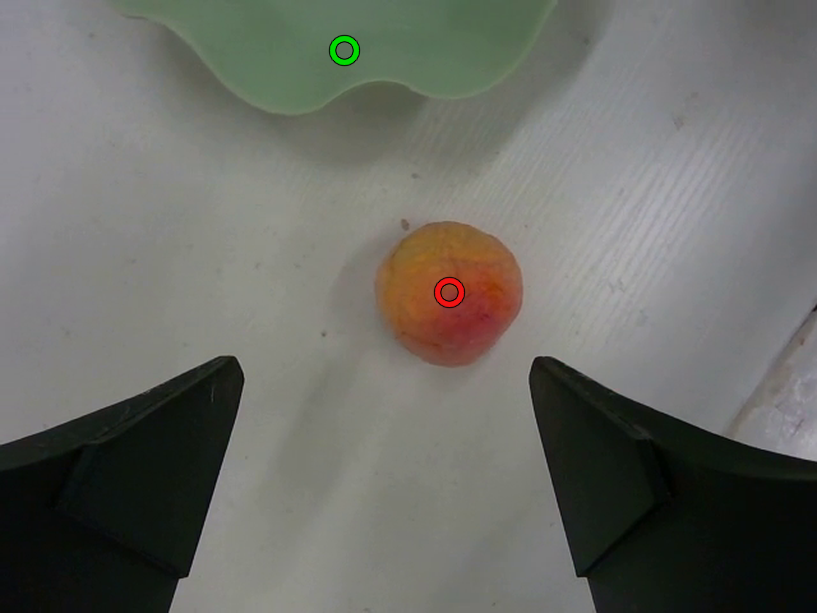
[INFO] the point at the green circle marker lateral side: left
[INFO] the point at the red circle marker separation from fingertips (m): 0.05
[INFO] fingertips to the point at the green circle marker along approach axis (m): 0.13
